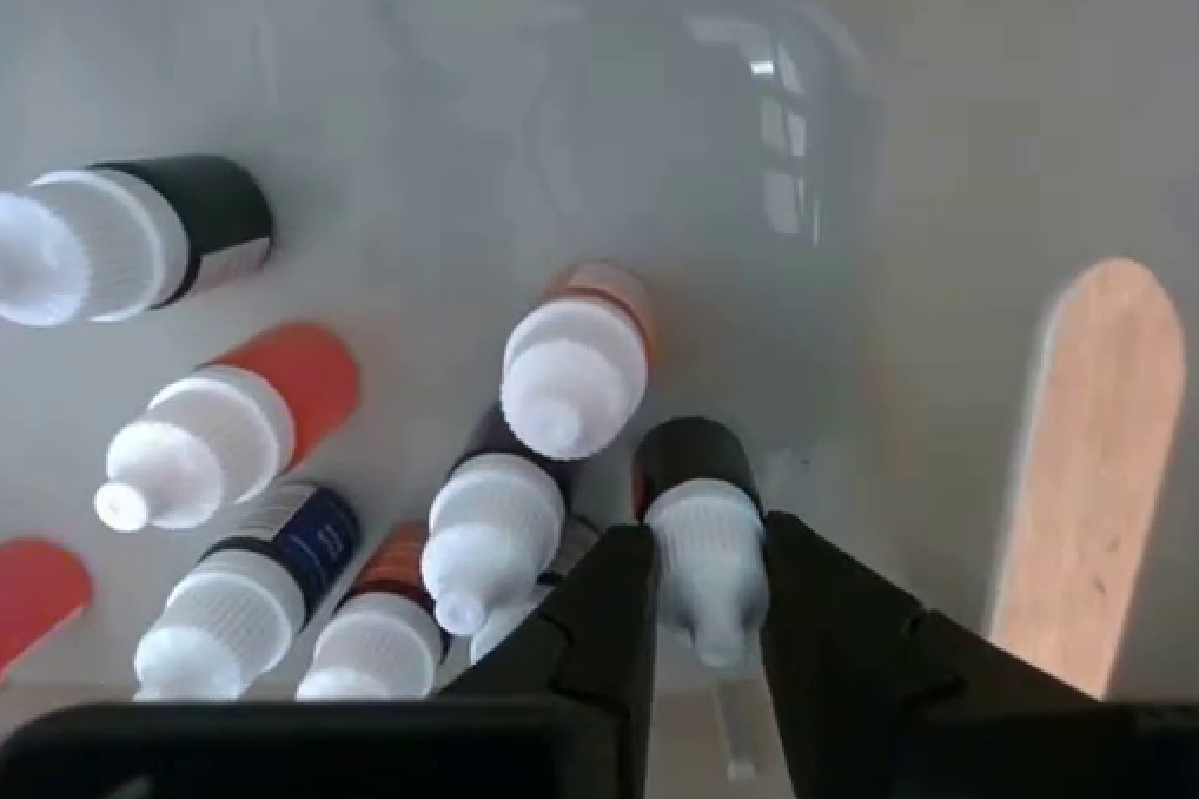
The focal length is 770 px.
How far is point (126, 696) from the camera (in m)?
0.150
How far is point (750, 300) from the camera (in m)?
0.123
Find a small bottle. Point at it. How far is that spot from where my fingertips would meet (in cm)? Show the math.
Where the fingertips would meet: pixel (703, 543), depth ~ 10.9 cm
Small bottle: pixel (116, 236), depth ~ 8.8 cm
Forward = object depth - fingertip depth = 8.8 - 10.9 = -2.1 cm
Right of the fingertips ~ -7.0 cm
Down from the fingertips ~ -3.9 cm
Total distance = sqrt(forward**2 + right**2 + down**2) = sqrt((-2.1)**2 + (-7.0)**2 + (-3.9)**2) = 8.3 cm
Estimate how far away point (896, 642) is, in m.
0.068
